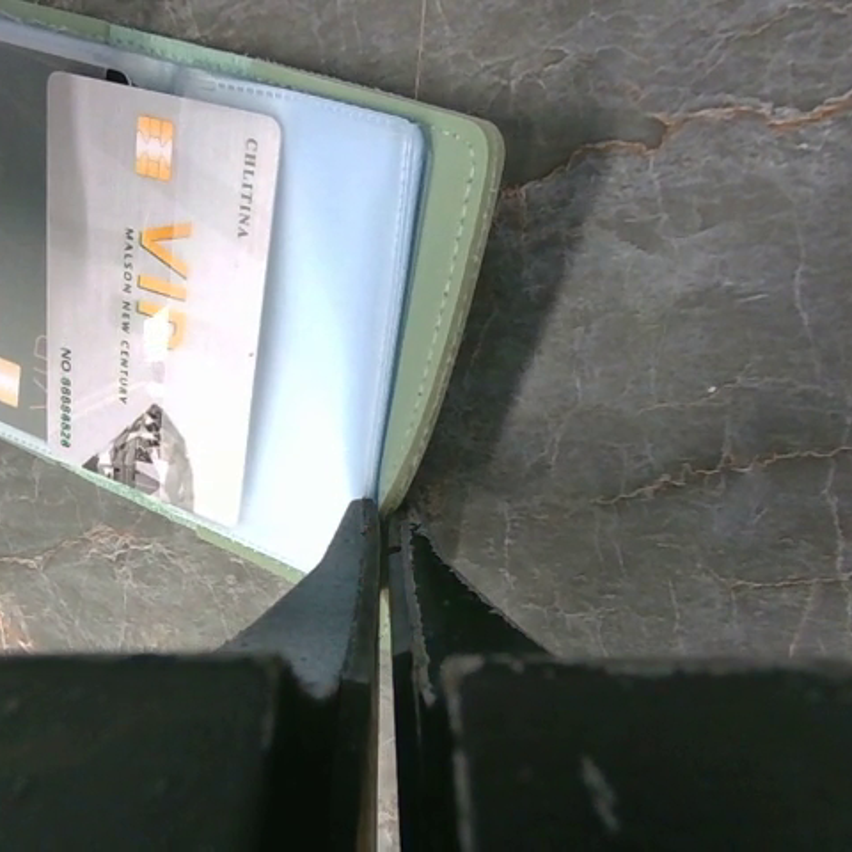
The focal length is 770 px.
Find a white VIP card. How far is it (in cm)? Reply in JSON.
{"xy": [162, 158], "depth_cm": 14.9}
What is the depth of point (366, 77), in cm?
14.3
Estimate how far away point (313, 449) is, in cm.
15.4
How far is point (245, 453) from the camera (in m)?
0.161
